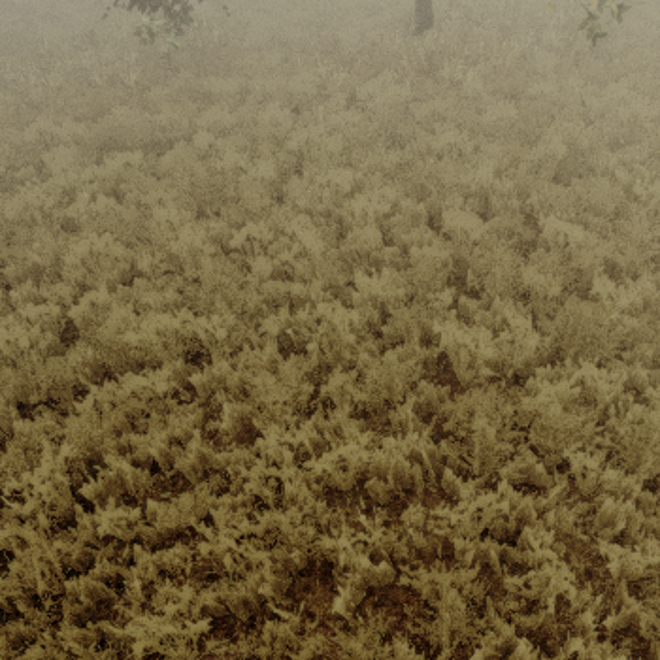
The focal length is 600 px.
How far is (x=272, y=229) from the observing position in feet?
26.8

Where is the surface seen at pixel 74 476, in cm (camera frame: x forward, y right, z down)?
(514, -213, 125)

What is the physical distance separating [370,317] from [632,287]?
9.05ft

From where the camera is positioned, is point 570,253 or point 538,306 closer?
point 538,306

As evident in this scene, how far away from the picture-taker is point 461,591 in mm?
4018

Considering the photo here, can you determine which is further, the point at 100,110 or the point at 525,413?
the point at 100,110

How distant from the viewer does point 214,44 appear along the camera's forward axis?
15181 millimetres

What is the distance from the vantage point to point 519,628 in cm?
380

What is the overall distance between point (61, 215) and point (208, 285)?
362cm

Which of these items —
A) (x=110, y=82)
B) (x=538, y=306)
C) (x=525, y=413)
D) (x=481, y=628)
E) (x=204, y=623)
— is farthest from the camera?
(x=110, y=82)

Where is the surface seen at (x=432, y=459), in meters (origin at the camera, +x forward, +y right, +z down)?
(4.95, 0.88, 1.10)

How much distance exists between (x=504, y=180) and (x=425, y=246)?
1.93 metres

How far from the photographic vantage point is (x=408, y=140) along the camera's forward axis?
10116 mm

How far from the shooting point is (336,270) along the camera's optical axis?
271 inches

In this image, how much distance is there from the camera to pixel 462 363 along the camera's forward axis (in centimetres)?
567

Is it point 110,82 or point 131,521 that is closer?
point 131,521

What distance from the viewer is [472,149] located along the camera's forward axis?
31.1 ft

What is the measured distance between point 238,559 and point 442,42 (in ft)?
38.7

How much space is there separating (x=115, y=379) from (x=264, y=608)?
322 centimetres

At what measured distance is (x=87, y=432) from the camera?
5277 mm

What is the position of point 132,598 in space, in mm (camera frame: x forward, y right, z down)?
(4366, -1432, 1980)

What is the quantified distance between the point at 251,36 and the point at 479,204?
29.0ft

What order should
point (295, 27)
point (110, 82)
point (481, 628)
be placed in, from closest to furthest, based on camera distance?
point (481, 628) → point (110, 82) → point (295, 27)
